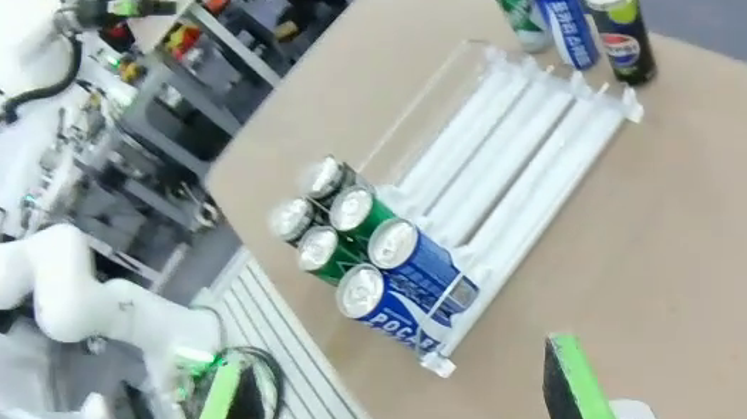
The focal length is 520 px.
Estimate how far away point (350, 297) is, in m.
0.47
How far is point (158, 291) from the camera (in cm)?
259.4
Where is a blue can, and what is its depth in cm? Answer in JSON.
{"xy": [420, 270], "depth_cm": 47.4}
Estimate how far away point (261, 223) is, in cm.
83.4
